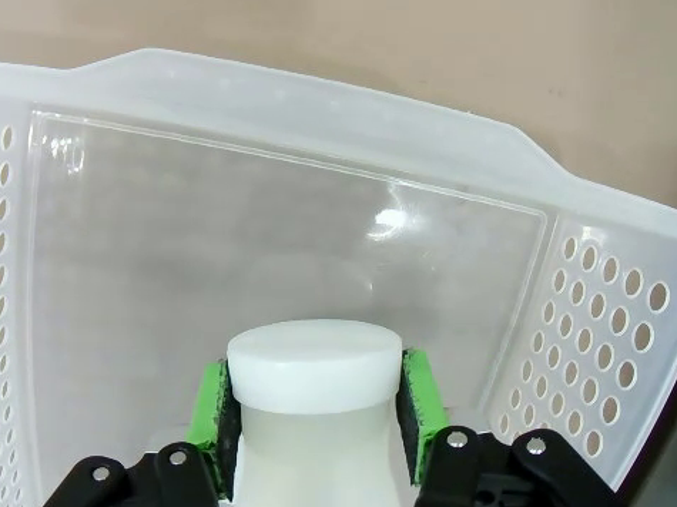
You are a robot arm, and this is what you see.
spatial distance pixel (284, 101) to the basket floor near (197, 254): 9.4 cm.
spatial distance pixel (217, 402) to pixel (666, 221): 11.7 cm.
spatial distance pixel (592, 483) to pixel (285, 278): 11.7 cm.
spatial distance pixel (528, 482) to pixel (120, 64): 11.1 cm.
